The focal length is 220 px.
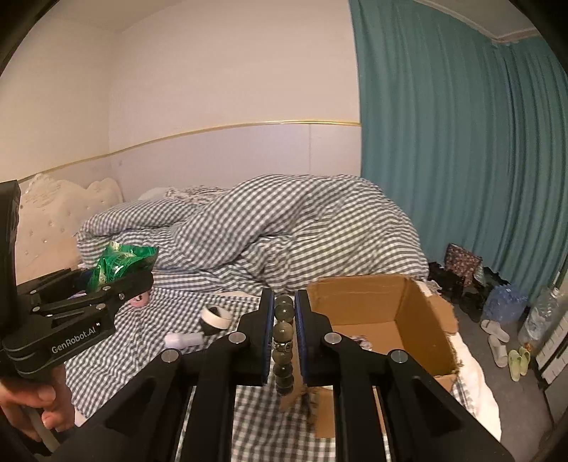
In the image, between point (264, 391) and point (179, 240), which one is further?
point (179, 240)

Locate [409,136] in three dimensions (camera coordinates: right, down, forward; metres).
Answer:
(0.874, -0.709, 1.227)

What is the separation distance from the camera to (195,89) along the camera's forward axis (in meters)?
1.19

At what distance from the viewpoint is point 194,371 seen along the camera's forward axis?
0.198 feet

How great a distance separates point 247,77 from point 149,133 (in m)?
0.87

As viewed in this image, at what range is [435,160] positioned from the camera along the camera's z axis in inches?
50.40

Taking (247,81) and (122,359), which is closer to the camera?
(122,359)

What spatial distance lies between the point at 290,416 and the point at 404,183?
1.55 meters

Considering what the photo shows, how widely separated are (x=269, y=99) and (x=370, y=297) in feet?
4.23

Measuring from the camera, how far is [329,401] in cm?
22.2

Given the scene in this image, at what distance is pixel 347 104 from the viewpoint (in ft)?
3.82

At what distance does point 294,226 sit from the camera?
0.64 meters

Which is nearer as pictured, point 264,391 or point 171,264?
point 264,391

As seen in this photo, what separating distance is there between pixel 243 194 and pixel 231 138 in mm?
929

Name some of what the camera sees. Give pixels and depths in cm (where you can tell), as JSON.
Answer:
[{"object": "white tube", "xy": [183, 339], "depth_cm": 45.8}, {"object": "dark bead bracelet", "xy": [284, 341]}, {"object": "box", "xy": [383, 320], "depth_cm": 50.0}, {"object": "tape roll", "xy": [215, 317], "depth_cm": 50.0}, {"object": "rumpled duvet", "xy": [284, 227], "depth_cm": 62.6}]

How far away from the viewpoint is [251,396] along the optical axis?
13.95 inches

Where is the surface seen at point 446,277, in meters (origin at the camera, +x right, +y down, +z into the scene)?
(1.336, 0.316, 1.419)

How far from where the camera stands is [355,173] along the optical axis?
1.34 m
